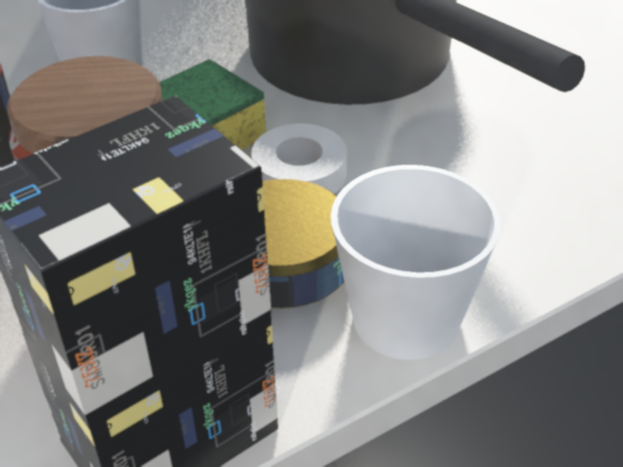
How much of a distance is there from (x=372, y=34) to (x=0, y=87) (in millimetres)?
256

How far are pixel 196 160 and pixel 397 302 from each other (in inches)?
5.91

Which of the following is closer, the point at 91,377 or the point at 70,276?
the point at 70,276

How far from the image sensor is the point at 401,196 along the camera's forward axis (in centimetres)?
49.6

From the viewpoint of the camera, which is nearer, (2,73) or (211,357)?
(211,357)

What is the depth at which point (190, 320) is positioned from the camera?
1.186 feet

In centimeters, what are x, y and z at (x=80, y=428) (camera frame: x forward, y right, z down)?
(37.7, -9.9, 8.3)

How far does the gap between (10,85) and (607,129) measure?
45.9cm

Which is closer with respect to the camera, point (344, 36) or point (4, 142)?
point (4, 142)

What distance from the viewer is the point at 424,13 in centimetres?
58.6

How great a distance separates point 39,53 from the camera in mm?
732

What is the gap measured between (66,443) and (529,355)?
4.274ft

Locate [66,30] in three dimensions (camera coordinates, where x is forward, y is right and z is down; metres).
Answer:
(0.598, -0.166, -0.137)

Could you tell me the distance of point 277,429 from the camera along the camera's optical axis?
454mm

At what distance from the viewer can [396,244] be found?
514 millimetres

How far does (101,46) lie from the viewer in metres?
0.607

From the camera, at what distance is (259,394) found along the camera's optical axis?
1.394 ft
